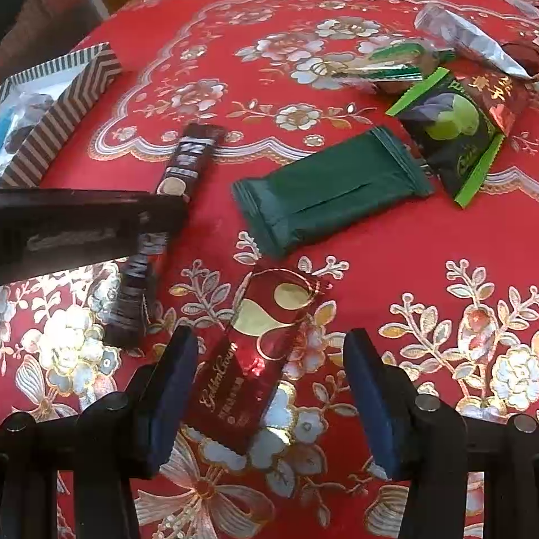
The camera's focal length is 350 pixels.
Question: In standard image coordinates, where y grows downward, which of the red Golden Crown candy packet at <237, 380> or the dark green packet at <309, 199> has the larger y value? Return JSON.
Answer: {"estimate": "the red Golden Crown candy packet"}

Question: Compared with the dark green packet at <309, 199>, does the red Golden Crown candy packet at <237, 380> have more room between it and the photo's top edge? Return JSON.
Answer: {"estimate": "yes"}

